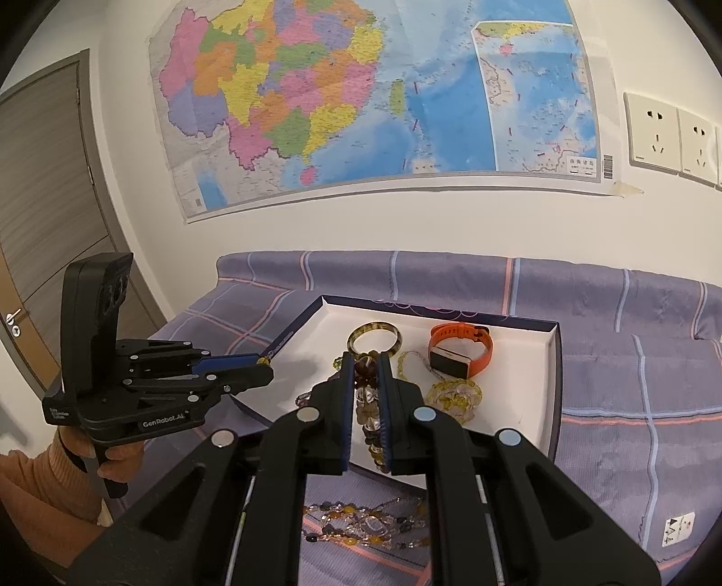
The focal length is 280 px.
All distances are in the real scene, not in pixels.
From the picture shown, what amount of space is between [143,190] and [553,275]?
1.235 meters

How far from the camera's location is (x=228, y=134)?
0.432m

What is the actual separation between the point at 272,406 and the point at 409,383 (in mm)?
221

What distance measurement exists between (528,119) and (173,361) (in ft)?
1.371

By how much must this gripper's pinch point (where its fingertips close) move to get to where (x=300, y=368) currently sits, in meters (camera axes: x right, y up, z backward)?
(-0.074, -0.054, -0.178)

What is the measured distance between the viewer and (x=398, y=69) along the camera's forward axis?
25.5 centimetres

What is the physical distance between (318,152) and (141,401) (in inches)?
15.11

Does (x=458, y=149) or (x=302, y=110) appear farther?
(x=302, y=110)

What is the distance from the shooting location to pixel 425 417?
75 mm

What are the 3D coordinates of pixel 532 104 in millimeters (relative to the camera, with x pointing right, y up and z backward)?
(187, 206, -212)

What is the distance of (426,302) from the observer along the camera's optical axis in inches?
15.46

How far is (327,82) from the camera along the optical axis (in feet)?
0.988

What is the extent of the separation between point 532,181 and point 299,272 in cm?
40.8

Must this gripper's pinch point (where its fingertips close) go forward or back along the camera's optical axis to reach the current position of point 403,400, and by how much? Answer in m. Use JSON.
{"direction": "back", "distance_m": 0.041}

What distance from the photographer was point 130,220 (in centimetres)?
101.6

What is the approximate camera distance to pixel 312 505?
0.551ft

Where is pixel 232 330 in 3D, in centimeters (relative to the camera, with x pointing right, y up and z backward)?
(-20.6, -6.3, -40.0)

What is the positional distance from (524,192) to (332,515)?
1.246ft

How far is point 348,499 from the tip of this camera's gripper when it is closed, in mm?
133

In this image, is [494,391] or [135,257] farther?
[135,257]

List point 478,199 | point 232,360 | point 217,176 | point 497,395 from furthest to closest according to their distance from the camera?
point 217,176 > point 478,199 > point 497,395 > point 232,360

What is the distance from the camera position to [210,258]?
0.718 m

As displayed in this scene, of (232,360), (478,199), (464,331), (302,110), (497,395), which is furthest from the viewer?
(302,110)

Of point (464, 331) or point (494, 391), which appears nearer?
point (494, 391)

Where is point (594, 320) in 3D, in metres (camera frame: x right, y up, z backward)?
(0.286, -0.037, -0.254)

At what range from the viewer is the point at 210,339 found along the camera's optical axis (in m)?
0.390

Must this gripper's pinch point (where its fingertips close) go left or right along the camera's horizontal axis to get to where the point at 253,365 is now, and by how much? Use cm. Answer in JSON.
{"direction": "left", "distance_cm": 8.2}
